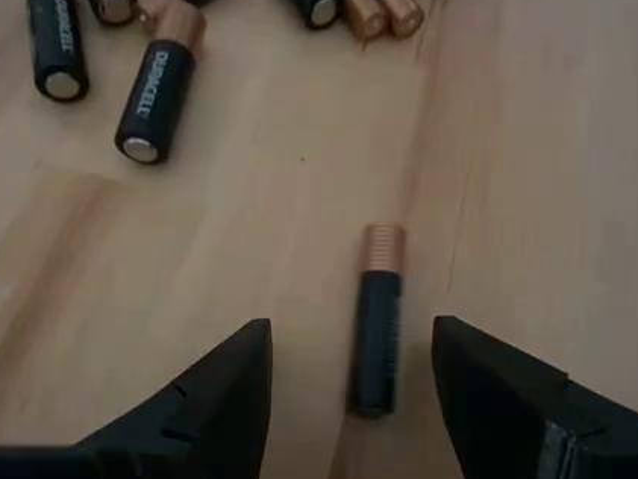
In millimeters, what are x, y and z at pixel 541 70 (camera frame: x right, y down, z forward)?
(69, -52, 156)

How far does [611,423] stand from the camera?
0.061 m

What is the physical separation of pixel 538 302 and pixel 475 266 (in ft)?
0.056

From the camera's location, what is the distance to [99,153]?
131 millimetres

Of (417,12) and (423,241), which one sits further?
(417,12)

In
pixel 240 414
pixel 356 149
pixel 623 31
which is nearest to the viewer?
pixel 240 414

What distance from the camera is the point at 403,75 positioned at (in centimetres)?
15.1

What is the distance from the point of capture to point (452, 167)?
13.6cm

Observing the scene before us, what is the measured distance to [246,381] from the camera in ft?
0.254

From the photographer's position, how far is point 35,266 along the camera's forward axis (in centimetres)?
11.5

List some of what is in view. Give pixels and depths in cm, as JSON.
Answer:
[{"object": "counter", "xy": [600, 206], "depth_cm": 13.3}, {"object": "lone battery", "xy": [378, 326], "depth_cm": 10.8}]

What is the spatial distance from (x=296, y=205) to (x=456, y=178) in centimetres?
4.4

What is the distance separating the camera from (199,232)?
122mm

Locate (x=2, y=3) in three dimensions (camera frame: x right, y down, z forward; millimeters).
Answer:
(-102, -76, 155)

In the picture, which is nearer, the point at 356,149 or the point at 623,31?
the point at 356,149

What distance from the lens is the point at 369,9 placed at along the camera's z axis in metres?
0.151

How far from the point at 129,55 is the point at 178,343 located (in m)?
0.092

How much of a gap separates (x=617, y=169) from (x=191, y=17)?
0.420 ft
